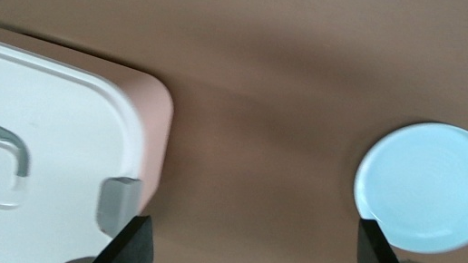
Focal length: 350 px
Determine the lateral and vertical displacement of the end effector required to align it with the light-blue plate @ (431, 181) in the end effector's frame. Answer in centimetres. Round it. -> It's 21 centimetres right and 8 centimetres down.
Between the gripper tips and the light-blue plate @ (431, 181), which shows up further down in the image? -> In the image, the gripper tips appear further down.
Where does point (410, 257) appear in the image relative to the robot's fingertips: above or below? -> Point (410, 257) appears below the robot's fingertips in the image.
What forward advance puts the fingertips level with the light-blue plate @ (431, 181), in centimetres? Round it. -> 29 centimetres along the approach axis.
